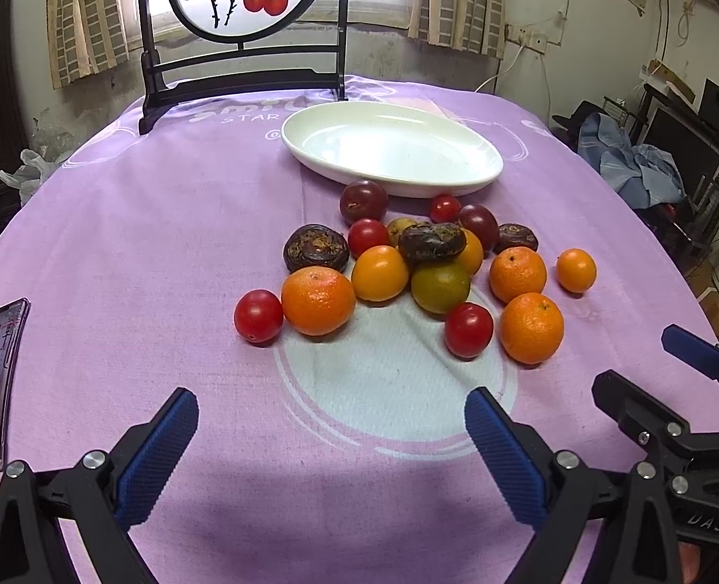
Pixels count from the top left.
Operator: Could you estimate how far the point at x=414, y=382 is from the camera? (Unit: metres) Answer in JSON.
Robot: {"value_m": 0.180}
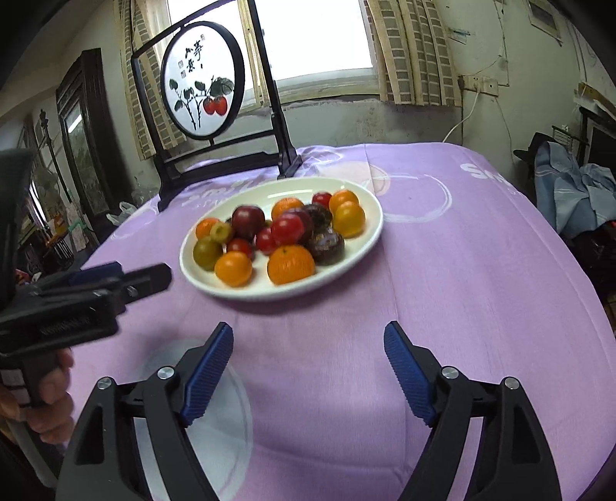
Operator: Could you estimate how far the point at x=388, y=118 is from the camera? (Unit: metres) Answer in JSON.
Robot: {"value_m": 0.878}
